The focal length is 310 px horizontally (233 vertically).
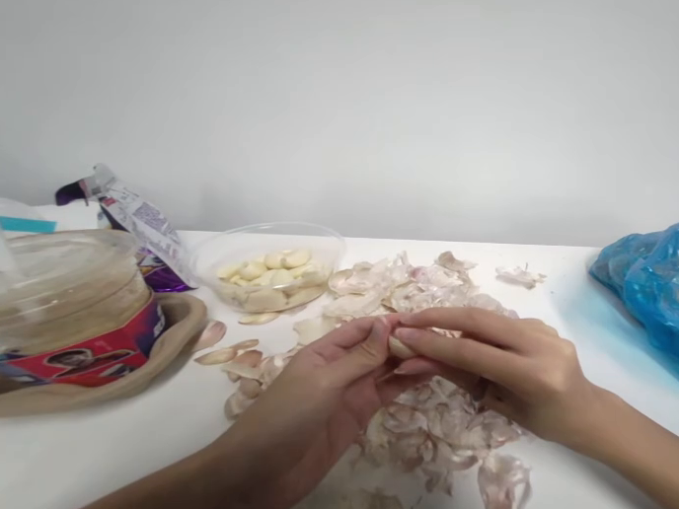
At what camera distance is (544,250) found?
1.387 ft

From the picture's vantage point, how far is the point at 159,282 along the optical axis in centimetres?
39.9

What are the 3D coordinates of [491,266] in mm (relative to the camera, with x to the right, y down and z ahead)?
(198, 27, 392)

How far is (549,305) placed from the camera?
0.321 meters

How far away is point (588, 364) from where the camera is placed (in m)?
0.259

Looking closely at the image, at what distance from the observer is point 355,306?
327 mm

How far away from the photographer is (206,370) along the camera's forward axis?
30.7 centimetres

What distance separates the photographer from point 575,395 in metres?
0.135

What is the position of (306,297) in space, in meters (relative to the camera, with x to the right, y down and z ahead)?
(-0.027, 0.054, 0.349)

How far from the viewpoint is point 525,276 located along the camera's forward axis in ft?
1.189

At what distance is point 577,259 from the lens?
395 mm

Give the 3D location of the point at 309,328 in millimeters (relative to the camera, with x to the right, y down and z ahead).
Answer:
(-22, 88, 331)
